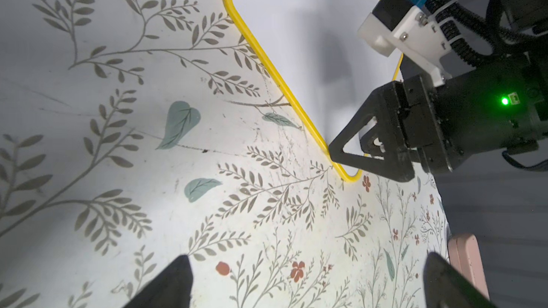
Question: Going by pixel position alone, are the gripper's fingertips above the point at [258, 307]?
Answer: Yes.

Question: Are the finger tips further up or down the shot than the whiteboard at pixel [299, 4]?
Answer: Down.

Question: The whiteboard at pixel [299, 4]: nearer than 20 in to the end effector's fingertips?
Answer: Yes.

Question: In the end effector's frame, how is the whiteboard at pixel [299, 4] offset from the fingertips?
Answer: 0.2 in to the left, 2.8 in up, 8.9 in forward.

